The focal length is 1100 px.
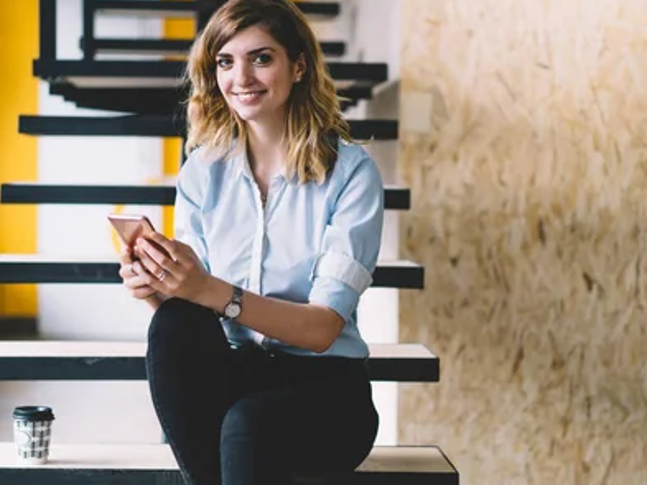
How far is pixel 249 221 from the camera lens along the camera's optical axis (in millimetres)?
1935

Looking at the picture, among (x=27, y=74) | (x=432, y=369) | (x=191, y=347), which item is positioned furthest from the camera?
(x=27, y=74)

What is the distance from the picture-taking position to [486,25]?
8.96ft

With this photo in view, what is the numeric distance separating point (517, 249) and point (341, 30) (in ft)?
4.95

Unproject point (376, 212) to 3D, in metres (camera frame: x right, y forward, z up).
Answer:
(0.09, 1.88, 0.05)

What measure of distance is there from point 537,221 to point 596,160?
0.69ft

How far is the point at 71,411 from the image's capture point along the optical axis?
4.18m

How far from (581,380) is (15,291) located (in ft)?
14.2

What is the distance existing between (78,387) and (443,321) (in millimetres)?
2377

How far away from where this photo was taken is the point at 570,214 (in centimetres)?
277

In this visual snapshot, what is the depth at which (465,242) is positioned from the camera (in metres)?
2.77

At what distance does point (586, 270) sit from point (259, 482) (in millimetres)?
1439

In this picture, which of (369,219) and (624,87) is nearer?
(369,219)

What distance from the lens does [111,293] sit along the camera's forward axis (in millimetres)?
6202

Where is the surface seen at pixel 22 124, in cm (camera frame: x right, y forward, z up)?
(-72, 263, 28)

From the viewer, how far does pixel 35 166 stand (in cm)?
637

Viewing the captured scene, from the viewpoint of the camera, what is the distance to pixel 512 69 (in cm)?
274

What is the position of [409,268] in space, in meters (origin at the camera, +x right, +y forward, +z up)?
(0.18, 2.37, -0.06)

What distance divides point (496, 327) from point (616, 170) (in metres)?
0.49

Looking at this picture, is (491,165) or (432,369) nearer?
(432,369)

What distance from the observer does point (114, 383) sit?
15.6 ft

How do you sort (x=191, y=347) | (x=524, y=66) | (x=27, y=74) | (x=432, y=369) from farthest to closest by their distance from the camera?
(x=27, y=74) → (x=524, y=66) → (x=432, y=369) → (x=191, y=347)

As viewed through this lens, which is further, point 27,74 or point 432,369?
point 27,74
